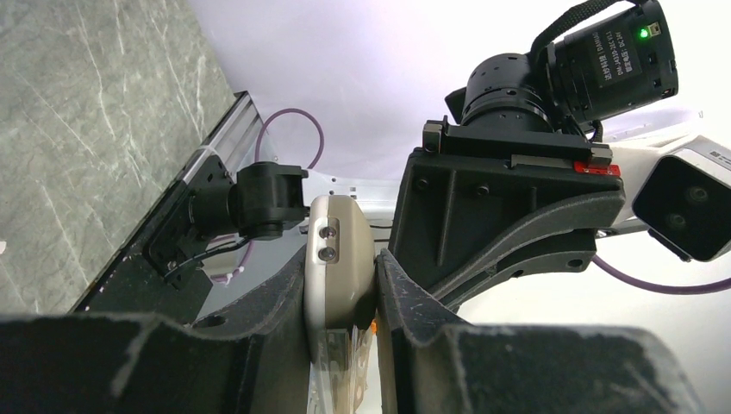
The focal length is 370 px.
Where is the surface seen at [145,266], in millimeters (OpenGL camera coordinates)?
(-232, -60, -391)

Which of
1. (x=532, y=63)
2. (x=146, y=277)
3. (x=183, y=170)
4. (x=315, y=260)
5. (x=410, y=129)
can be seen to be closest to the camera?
(x=315, y=260)

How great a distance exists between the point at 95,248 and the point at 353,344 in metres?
0.338

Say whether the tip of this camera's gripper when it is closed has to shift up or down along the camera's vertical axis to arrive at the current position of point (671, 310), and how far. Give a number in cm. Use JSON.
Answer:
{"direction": "down", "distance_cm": 21.3}

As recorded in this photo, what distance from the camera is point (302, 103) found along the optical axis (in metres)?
0.680

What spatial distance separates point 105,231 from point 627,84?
433 millimetres

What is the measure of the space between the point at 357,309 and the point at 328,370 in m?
0.022

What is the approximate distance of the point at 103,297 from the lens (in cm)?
34.0

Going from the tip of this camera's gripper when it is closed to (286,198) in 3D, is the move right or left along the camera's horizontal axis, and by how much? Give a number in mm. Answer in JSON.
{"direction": "left", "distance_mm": 84}

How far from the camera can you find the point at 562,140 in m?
0.179

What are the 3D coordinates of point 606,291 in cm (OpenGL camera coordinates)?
(53.5, -18.1, -81.6)

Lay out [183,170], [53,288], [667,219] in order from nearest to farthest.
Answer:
[667,219], [53,288], [183,170]

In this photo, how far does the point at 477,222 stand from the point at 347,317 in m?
0.097

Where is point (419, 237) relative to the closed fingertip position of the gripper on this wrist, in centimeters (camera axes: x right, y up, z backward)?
(3.2, 0.4, -2.7)

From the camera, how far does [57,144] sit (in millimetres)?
321

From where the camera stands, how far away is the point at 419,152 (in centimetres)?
19.4

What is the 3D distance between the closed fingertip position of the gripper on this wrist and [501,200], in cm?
8.4

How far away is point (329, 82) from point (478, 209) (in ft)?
1.742

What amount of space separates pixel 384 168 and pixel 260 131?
25.3 cm

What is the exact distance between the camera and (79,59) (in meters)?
0.355

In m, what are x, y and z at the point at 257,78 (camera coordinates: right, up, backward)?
(-0.189, 0.230, -0.654)

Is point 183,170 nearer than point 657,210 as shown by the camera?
No

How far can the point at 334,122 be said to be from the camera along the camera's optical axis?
2.302 ft

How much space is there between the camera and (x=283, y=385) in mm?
79

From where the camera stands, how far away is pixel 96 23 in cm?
38.2

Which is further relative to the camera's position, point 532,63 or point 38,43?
point 38,43

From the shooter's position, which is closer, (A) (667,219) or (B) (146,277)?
(A) (667,219)
